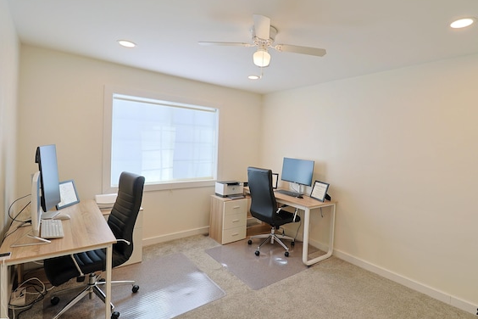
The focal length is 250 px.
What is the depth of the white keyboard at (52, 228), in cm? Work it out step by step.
Edge pixels: (40, 229), (63, 229)
True span ≈ 17.0 cm
Span in pixels = 63 - 40 = 23 px
Distance from the camera = focal length · true span / span in pixels = 250 · 17.0 / 23 = 184.8 cm
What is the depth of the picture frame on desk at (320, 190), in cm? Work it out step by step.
Edge pixels: (323, 181), (317, 200)
True span ≈ 26.4 cm
Span in pixels = √((323 - 317)² + (200 - 181)²) = 20 px
Distance from the camera = focal length · true span / span in pixels = 250 · 26.4 / 20 = 330.0 cm
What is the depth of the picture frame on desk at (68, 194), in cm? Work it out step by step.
Edge pixels: (68, 180), (68, 207)
True span ≈ 28.0 cm
Span in pixels = 207 - 180 = 27 px
Distance from the camera = focal length · true span / span in pixels = 250 · 28.0 / 27 = 259.3 cm
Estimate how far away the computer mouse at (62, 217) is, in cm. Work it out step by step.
Edge pixels: (54, 217), (70, 218)
True span ≈ 14.2 cm
Span in pixels = √((70 - 54)² + (218 - 217)²) = 16 px
Distance from the camera = focal length · true span / span in pixels = 250 · 14.2 / 16 = 221.9 cm
